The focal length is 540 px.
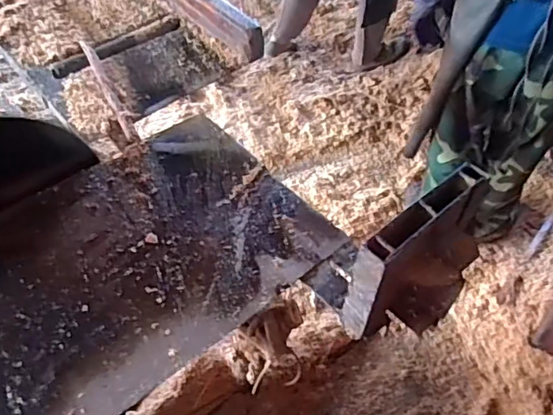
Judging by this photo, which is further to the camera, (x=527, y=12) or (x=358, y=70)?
(x=358, y=70)

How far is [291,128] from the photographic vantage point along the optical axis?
2212mm

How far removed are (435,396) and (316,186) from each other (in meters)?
0.821

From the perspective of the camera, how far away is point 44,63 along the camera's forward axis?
1.126m

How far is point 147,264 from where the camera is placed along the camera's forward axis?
32.29 inches

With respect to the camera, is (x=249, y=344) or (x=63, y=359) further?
(x=249, y=344)

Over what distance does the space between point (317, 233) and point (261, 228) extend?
0.089m

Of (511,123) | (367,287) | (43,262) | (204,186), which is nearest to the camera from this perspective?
(367,287)

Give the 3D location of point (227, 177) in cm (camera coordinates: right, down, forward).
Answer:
(-8.5, -5.3, 94.5)

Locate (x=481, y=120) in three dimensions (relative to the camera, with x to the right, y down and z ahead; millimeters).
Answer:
(517, -220, 1412)

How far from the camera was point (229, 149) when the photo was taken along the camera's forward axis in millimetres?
987

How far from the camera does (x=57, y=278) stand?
0.794m

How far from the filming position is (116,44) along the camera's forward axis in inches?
46.25

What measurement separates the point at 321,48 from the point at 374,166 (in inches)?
32.41

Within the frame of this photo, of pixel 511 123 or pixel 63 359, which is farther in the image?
pixel 511 123

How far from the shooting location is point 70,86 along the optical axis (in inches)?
42.41

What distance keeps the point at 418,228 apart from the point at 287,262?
0.785ft

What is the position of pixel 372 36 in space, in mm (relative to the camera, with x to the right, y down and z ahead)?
(402, -717, 2310)

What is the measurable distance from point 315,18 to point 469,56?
1621 millimetres

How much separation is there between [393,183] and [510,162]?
0.590 metres

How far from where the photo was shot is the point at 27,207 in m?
0.884

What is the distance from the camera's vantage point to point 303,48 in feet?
8.681

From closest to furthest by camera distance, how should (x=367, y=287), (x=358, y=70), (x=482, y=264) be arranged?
(x=367, y=287) → (x=482, y=264) → (x=358, y=70)
